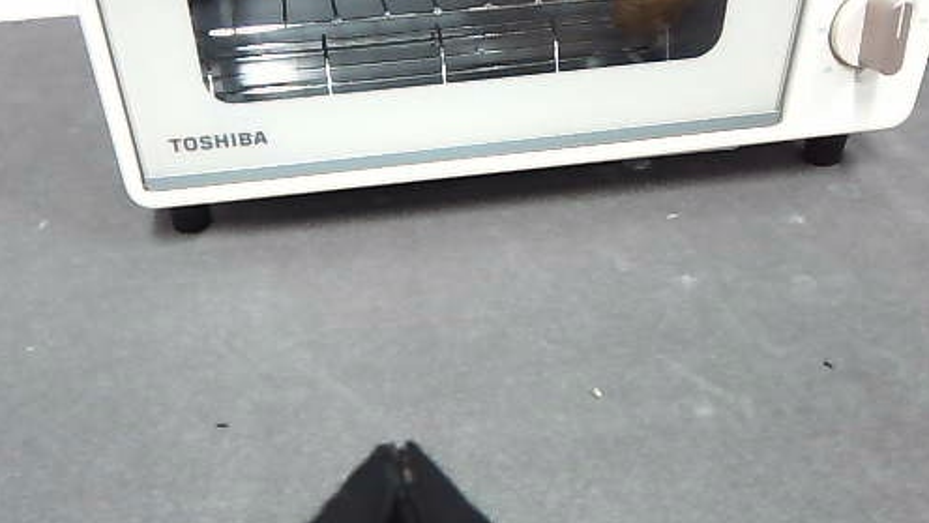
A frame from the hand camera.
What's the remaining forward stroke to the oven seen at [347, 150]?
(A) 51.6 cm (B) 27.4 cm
(B)

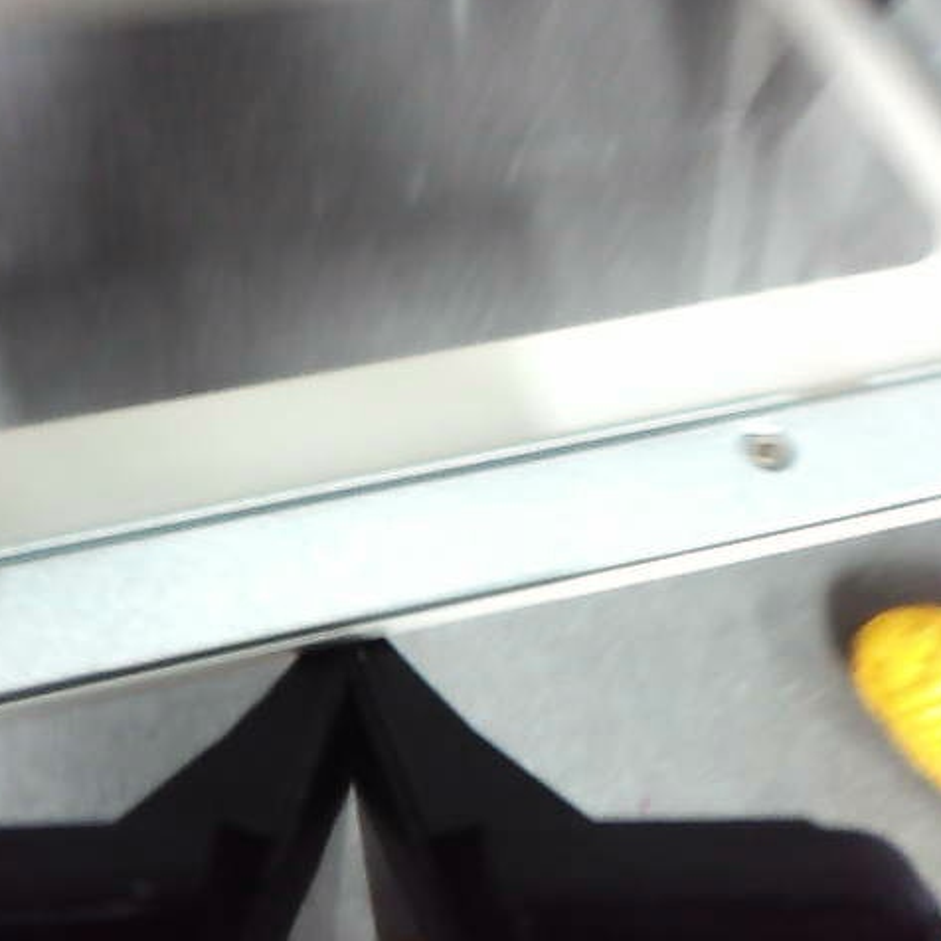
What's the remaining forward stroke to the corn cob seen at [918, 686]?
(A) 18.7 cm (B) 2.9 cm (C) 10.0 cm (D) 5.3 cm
(C)

